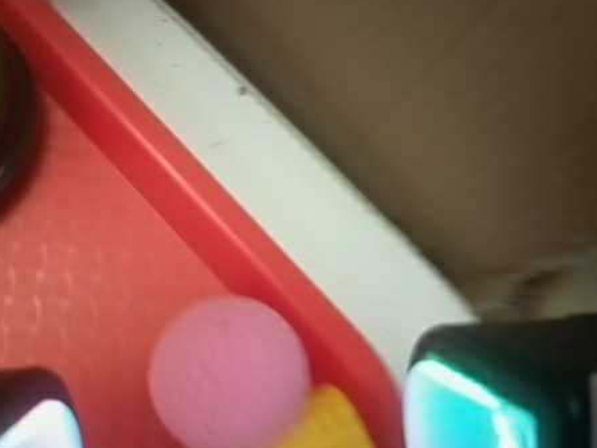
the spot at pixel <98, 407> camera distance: 11.4 centimetres
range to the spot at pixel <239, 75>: 16.7 centimetres
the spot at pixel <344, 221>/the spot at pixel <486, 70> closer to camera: the spot at pixel <486, 70>
